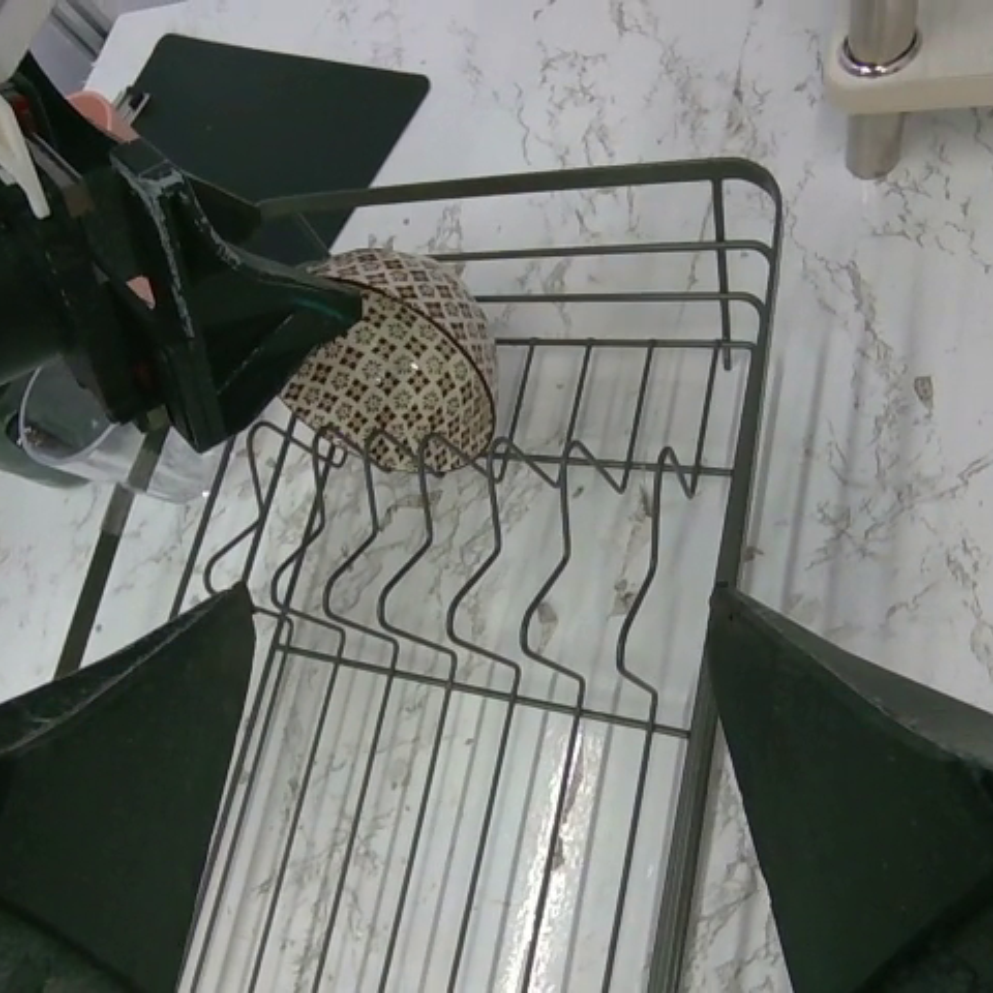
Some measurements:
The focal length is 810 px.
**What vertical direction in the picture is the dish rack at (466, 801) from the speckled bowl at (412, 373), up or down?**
down

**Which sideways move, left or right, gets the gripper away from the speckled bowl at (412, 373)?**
right

